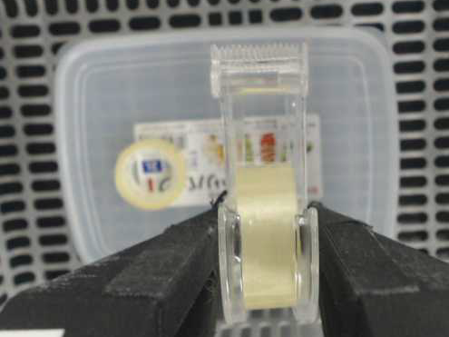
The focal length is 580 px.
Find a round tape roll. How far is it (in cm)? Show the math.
Pixel: (150, 169)
Edge pixels: (115, 174), (186, 174)
Size in pixels = 186 - 115 = 71 px
True size ~ 4.2 cm
Depth = focal length * true size / size in pixels = 580 * 4.2 / 71 = 34.3 cm
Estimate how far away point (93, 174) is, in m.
0.359
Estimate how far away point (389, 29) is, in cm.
42.4
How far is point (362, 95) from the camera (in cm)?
35.3
